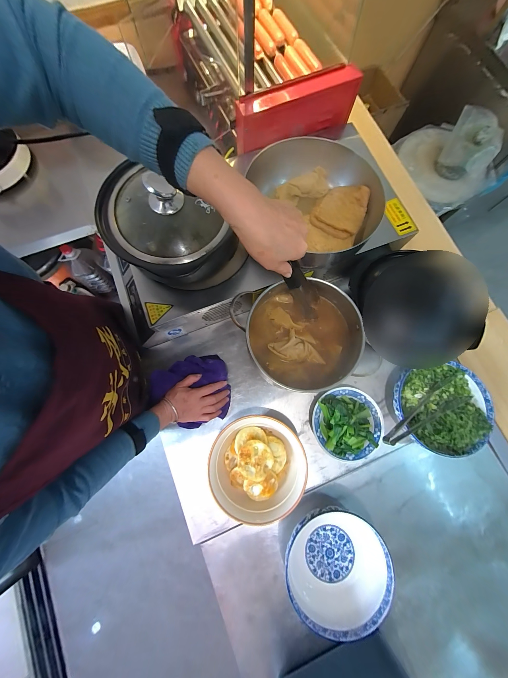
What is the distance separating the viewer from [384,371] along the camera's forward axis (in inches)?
23.51

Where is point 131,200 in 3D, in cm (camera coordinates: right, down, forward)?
(-24.1, -27.2, 44.4)

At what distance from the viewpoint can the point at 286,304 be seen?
0.571 m

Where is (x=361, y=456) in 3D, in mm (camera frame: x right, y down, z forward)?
(250, 273, 526)

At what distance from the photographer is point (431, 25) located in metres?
0.961

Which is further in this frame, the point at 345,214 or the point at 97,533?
the point at 97,533

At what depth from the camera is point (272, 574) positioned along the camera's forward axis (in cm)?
51.3

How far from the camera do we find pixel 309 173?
0.540 meters

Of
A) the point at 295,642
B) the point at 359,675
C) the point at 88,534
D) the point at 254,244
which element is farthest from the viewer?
the point at 88,534

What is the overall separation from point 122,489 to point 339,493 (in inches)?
47.93

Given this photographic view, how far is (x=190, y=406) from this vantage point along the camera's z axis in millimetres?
529

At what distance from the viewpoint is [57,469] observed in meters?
0.261

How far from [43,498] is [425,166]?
5.077ft

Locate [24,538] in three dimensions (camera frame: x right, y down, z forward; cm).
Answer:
(-25.8, 22.4, 25.4)

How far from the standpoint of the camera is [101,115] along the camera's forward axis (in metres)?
0.219

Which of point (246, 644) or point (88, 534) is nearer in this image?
point (246, 644)

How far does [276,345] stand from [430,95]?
150.6cm

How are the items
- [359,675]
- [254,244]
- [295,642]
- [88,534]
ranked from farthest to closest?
[88,534]
[295,642]
[359,675]
[254,244]

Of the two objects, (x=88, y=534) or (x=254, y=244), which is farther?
(x=88, y=534)

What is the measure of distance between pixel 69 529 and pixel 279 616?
125.3 centimetres

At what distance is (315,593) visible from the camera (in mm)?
481

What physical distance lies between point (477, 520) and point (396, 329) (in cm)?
49.4

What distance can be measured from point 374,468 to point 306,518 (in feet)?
0.686
